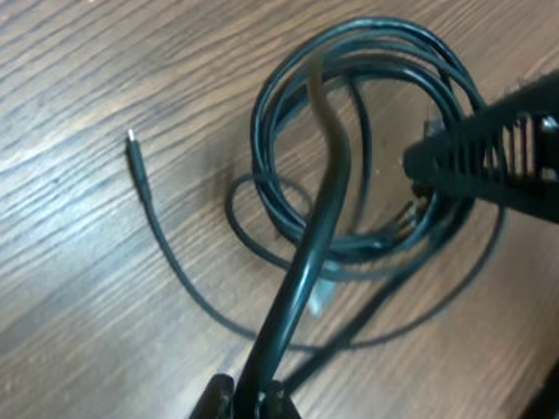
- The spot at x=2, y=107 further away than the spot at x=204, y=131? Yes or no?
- No
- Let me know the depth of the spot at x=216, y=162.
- The depth is 30.4 centimetres.
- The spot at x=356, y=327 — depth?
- Around 32.9 centimetres.
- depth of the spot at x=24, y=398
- 23.5 centimetres, roughly.
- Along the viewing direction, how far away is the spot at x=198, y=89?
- 30.6 centimetres.
